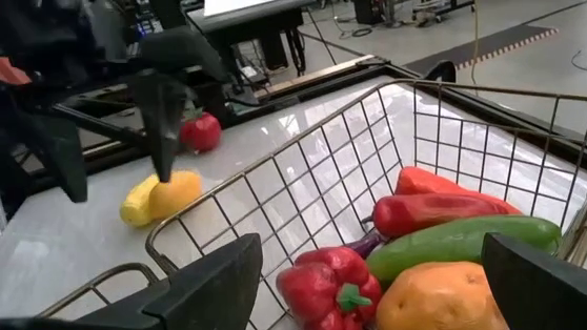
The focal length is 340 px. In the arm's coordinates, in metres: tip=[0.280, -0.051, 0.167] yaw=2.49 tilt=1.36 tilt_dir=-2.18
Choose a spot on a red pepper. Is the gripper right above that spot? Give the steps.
Red pepper: pixel (328, 292)
Spot straight below the gripper: below the picture
Offset right in the picture ≈ -0.043 m
Offset up in the picture ≈ 0.086 m
Picture right, in the arm's axes = (cos(yaw), sin(yaw)) = (cos(2.49), sin(2.49)) = (-0.795, 0.606)
Picture up, in the arm's axes = (-sin(yaw), cos(yaw)) = (-0.606, -0.795)
Move = offset right × picture right + offset up × picture up = -0.043 × (-0.795, 0.606) + 0.086 × (-0.606, -0.795) = (-0.018, -0.094) m
Target = tip + move = (0.280, -0.051) + (-0.018, -0.094) = (0.262, -0.145) m
Length of the move = √((-0.018)² + (-0.094)²) = 0.096 m
Lined up (within 0.02 m)? 0.096 ≥ 0.02, so no
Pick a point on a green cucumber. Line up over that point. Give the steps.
Green cucumber: pixel (463, 244)
Spot straight below the gripper: below the picture
Offset right in the picture ≈ 0.065 m
Offset up in the picture ≈ 0.128 m
Picture right, in the arm's axes = (cos(yaw), sin(yaw)) = (cos(2.49), sin(2.49)) = (-0.795, 0.606)
Picture up, in the arm's axes = (-sin(yaw), cos(yaw)) = (-0.606, -0.795)
Move = offset right × picture right + offset up × picture up = 0.065 × (-0.795, 0.606) + 0.128 × (-0.606, -0.795) = (-0.129, -0.062) m
Target = tip + move = (0.280, -0.051) + (-0.129, -0.062) = (0.151, -0.113) m
Length of the move = √((-0.129)² + (-0.062)²) = 0.143 m
Already lined up (within 0.02 m)? 0.143 ≥ 0.02, so no
